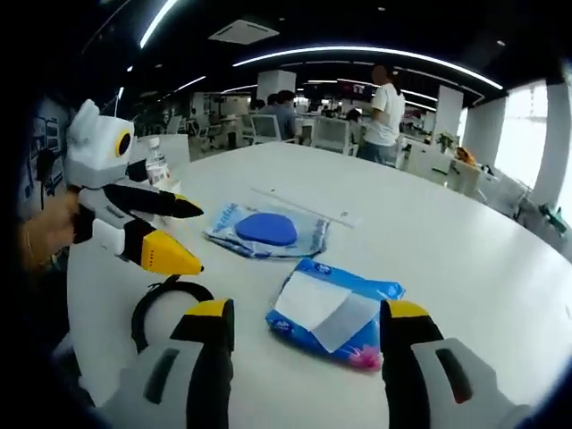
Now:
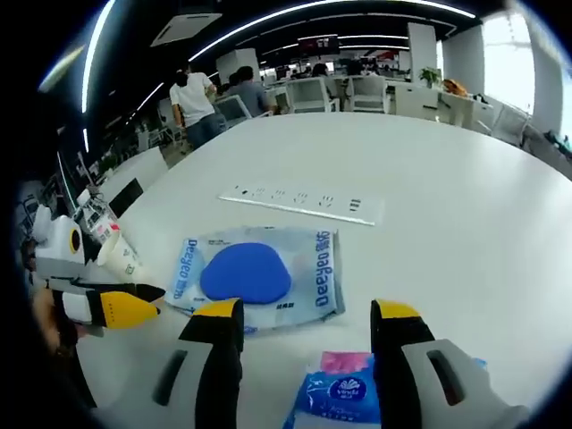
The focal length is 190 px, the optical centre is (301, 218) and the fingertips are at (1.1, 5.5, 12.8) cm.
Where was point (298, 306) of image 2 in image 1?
[299, 248]
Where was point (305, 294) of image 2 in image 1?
[304, 243]
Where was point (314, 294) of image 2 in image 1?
[310, 243]
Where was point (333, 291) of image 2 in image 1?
[321, 243]
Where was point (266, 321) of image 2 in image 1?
[278, 252]
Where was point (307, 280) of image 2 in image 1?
[307, 237]
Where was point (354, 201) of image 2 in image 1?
[344, 212]
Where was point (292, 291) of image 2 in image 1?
[297, 241]
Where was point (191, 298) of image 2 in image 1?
[227, 233]
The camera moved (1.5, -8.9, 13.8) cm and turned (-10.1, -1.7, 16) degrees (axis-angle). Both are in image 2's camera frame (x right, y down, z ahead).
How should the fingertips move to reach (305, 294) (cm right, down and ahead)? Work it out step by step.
Same point in image 1: (304, 243)
Lens distortion: small
With the camera's turn undone = (304, 243) rotated by (10.1, 1.7, -16) degrees = (312, 207)
Shift in y = 207 - 294 = -87 px
Pixels from centre = 207 - 218 = -11 px
Depth = (focal length * move down - pixels from centre * move ahead) / shift = (190 * (-8.9) - (-11) * 13.8) / (-87) = (-1691 - (-151.8)) / (-87) = -1539.2 / (-87) = 17.7 cm
Right of the camera ~ 0.4 cm
Down from the camera ~ 7.6 cm
From the fingertips = (right, down, depth) - fingertips = (0.4, 7.6, 17.7) - (1.1, 5.5, 12.8) = (-0.7, 2.1, 4.9) cm
Would closing now pinch that exact spot? no
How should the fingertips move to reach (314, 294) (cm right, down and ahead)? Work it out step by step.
Same point in image 1: (310, 243)
Lens distortion: small
With the camera's turn undone = (310, 243) rotated by (10.1, 1.7, -16) degrees = (317, 206)
Shift in y = 206 - 294 = -88 px
Pixels from centre = 206 - 218 = -12 px
Depth = (focal length * move down - pixels from centre * move ahead) / shift = (190 * (-8.9) - (-12) * 13.8) / (-88) = (-1691 - (-165.6)) / (-88) = -1525.4 / (-88) = 17.3 cm
Right of the camera ~ 1.2 cm
Down from the camera ~ 7.4 cm
From the fingertips = (right, down, depth) - fingertips = (1.2, 7.4, 17.3) - (1.1, 5.5, 12.8) = (0.1, 1.9, 4.5) cm
Would closing now pinch that exact spot? no
